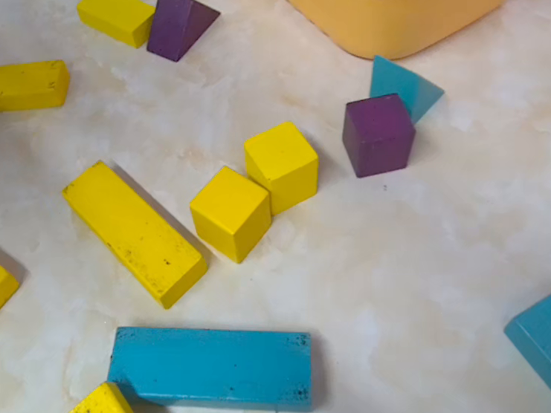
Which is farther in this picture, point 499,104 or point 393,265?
point 499,104

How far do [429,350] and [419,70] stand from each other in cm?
17.7

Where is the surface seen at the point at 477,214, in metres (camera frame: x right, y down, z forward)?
(0.106, 0.004, 0.276)

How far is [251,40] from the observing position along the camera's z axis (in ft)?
1.18

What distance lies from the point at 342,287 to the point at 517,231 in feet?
0.32

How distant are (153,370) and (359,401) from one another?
0.09 m

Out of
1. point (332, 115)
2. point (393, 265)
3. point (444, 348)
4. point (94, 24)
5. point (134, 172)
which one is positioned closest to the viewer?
point (444, 348)

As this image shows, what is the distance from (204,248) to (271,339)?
66 mm

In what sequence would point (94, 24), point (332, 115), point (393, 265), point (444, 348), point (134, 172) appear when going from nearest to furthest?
point (444, 348)
point (393, 265)
point (134, 172)
point (332, 115)
point (94, 24)

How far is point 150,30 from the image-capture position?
35.4cm

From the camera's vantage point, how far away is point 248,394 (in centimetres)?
21.3

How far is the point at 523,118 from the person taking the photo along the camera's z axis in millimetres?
311

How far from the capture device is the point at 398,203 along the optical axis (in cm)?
28.1

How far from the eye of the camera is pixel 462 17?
1.093ft

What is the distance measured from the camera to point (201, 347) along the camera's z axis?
224mm

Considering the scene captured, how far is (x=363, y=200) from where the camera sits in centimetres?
28.2

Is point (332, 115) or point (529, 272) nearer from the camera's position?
point (529, 272)

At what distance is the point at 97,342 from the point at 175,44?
200 mm

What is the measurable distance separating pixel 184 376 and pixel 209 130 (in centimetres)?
15.1

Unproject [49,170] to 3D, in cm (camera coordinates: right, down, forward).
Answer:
(-14.2, -2.1, 30.0)

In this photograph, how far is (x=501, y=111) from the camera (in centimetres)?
31.4

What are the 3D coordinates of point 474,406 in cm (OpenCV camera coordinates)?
(8.5, 8.1, 22.4)

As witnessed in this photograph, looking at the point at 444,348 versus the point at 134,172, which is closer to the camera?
the point at 444,348
